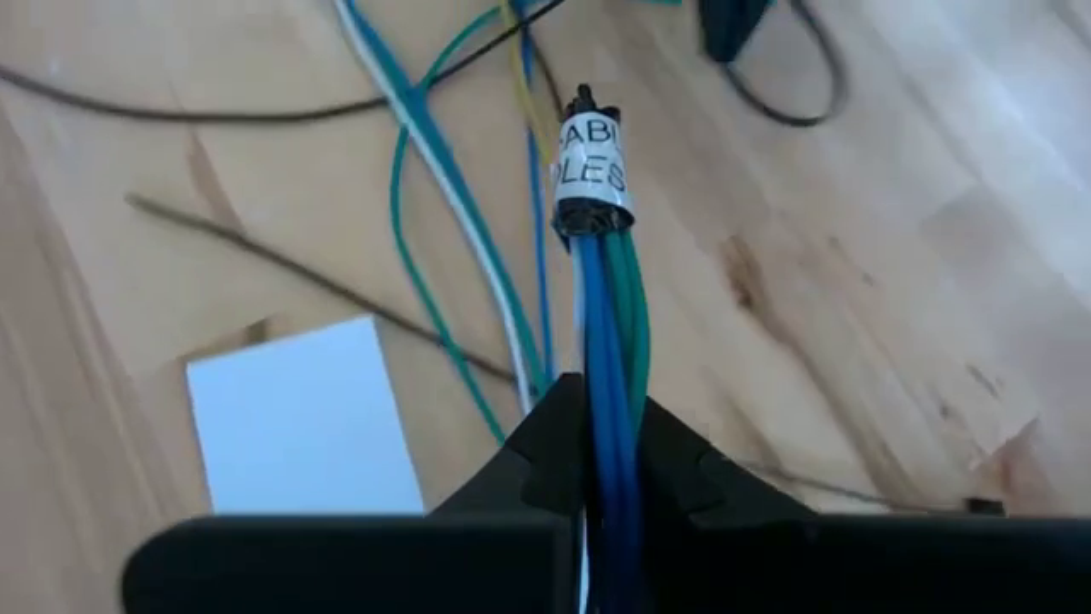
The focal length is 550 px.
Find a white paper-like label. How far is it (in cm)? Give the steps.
Pixel: (588, 169)
Edge pixels: (558, 162), (623, 162)
Apparent size = 623 - 558 = 65 px
Actual size ~ 1.0 cm
Depth = focal length * actual size / apparent size = 550 * 1.0 / 65 = 8.5 cm
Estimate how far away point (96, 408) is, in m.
0.146
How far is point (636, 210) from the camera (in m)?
0.196
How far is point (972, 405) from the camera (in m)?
0.197
